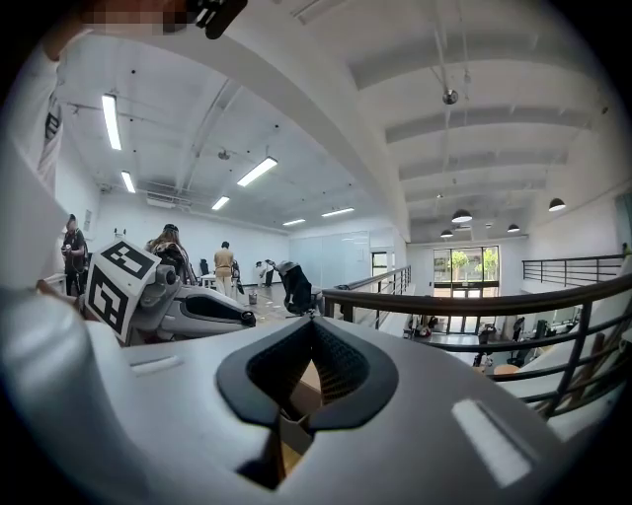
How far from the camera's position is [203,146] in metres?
2.158

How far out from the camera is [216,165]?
10.251 ft

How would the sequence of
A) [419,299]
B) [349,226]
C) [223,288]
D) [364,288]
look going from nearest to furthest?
1. [419,299]
2. [364,288]
3. [223,288]
4. [349,226]

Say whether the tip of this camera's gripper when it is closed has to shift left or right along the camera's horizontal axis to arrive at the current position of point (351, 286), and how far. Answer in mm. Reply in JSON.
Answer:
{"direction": "right", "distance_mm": 271}

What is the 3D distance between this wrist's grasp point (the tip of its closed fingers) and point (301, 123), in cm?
119.0

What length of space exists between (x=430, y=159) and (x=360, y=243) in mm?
3447

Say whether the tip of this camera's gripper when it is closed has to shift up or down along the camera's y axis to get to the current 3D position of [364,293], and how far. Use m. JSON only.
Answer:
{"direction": "down", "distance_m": 0.190}

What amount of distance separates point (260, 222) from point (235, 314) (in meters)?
6.547

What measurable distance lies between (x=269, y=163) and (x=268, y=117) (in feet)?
2.931

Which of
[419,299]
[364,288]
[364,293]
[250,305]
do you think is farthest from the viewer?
[250,305]

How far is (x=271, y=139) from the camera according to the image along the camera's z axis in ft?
8.421

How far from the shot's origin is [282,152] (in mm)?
2994

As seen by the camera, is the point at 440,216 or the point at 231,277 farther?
the point at 440,216

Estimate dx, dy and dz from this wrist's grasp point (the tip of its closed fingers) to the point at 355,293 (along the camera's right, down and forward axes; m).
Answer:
(0.222, 0.195, 0.688)

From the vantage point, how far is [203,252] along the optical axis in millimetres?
4765

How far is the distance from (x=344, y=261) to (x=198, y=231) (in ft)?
18.238

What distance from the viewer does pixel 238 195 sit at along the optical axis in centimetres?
499.3

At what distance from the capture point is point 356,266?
17.612 feet

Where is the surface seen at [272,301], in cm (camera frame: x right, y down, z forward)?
(-129.1, 150.7, 404.7)

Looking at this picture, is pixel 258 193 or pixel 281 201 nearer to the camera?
pixel 258 193

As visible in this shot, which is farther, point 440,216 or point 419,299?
point 440,216

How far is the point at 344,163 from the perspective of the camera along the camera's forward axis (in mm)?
1308

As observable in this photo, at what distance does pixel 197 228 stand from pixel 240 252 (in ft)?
6.372

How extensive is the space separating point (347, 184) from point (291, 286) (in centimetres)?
366.8

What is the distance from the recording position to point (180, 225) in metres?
4.127

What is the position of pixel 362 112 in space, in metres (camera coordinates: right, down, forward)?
(0.762, -2.268, 1.915)

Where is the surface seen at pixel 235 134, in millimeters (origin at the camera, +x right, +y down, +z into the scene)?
(-1595, -2238, 2279)
